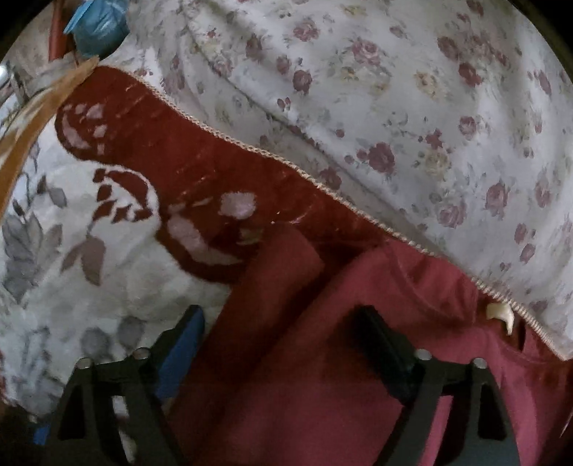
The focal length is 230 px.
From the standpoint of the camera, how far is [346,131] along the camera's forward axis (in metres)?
0.170

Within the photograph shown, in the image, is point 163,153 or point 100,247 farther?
point 163,153

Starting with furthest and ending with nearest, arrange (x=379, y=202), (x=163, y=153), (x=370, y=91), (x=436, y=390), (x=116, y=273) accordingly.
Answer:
(x=163, y=153), (x=379, y=202), (x=370, y=91), (x=116, y=273), (x=436, y=390)

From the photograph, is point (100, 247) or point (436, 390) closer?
point (436, 390)

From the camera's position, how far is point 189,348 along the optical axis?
0.269 feet

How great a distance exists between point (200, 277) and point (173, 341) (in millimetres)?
63

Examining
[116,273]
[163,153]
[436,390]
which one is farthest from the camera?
[163,153]

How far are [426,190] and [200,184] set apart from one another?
0.197 meters

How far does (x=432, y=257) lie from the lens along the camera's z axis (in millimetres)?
141

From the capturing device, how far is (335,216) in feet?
0.613

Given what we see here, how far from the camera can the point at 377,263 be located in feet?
0.390

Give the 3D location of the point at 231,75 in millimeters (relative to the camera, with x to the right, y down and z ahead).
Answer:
(-56, -167, 189)

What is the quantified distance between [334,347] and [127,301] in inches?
4.86

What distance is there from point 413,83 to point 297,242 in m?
0.158

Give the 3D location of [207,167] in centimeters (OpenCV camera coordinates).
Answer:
(-7.8, -6.6, 20.8)

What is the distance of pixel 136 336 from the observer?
102 millimetres

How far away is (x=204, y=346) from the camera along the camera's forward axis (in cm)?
9.1

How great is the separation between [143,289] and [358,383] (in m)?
0.132

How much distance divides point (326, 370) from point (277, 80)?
22.3 cm

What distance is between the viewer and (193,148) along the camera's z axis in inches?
8.60

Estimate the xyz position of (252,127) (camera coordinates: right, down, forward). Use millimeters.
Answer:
(-35, -110, 212)

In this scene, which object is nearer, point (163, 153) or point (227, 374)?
point (227, 374)

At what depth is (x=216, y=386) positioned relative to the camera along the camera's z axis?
78 millimetres
